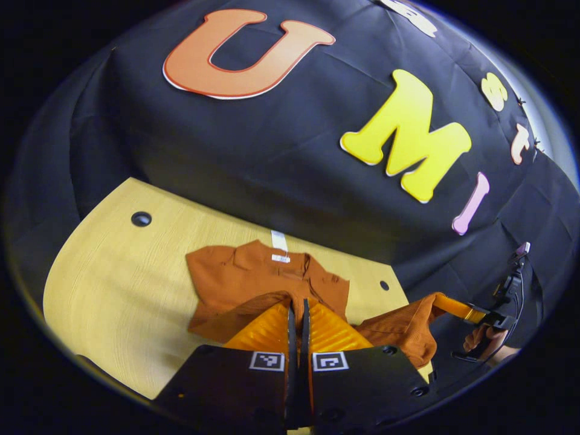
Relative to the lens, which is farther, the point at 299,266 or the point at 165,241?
the point at 299,266

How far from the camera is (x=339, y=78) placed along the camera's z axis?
270 mm

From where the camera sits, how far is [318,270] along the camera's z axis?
512mm

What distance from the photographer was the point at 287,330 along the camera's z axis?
0.090m

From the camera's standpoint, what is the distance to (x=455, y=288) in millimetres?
543

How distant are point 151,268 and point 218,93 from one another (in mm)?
402

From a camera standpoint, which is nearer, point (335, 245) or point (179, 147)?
point (179, 147)

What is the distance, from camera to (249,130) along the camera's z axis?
0.333m

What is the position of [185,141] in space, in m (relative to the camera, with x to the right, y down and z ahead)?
(-0.218, -0.178, 0.330)

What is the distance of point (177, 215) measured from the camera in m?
0.444

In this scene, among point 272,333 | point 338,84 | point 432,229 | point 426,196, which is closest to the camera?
point 272,333

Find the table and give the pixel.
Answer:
(116, 284)

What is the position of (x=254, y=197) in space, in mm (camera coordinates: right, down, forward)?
(-86, -55, 455)

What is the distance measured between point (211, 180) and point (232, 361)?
0.424 metres

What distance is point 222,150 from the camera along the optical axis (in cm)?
35.6

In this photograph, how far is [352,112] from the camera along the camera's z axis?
317 mm

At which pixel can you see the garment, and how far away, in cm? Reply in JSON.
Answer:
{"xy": [255, 275], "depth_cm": 41.8}

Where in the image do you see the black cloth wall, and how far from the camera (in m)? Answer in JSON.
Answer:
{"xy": [280, 164], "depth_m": 0.388}

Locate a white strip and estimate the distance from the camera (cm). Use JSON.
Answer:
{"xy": [280, 241], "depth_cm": 55.7}

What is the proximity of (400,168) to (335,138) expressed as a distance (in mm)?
185

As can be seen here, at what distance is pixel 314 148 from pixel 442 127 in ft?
1.146
